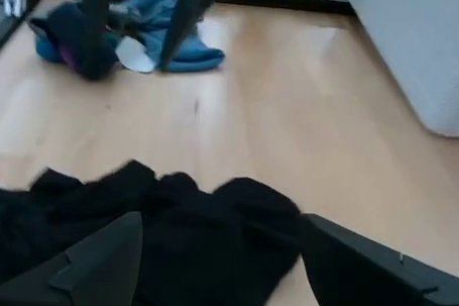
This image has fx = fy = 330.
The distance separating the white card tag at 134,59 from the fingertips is 33.9 centimetres.
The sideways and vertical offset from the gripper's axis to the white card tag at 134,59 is 8.3 centimetres left and 5.0 centimetres up.
